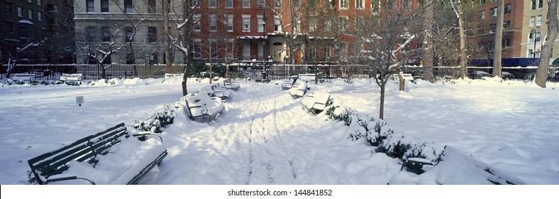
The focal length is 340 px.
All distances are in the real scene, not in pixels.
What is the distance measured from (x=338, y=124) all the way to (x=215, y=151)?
9.92ft

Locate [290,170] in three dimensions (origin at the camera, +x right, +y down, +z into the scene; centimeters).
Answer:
(16, 104, 502)

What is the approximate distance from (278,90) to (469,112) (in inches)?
393

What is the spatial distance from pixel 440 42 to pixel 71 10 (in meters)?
39.5

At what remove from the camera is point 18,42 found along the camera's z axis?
19438 millimetres

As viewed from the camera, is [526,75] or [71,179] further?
[526,75]

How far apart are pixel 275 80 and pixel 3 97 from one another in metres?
15.4

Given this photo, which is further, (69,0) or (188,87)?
(69,0)

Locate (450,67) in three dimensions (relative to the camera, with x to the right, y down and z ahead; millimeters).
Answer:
(12507, -2305, 24859)

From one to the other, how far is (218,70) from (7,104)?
608 inches

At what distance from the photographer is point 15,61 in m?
22.8

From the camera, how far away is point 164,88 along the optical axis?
1891 centimetres

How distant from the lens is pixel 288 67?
85.1 ft

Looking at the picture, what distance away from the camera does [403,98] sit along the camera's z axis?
14000mm

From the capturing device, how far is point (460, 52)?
23.2 metres

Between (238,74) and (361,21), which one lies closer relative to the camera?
(361,21)

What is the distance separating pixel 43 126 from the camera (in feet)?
25.7

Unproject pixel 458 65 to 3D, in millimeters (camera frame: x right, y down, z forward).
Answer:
(15798, -3034, 30031)

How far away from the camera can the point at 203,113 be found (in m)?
8.51

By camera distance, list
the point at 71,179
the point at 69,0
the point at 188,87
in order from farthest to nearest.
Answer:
the point at 69,0 > the point at 188,87 > the point at 71,179

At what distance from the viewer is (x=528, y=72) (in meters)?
26.4

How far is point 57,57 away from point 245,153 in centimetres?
4038

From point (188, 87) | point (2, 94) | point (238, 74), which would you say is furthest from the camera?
point (238, 74)
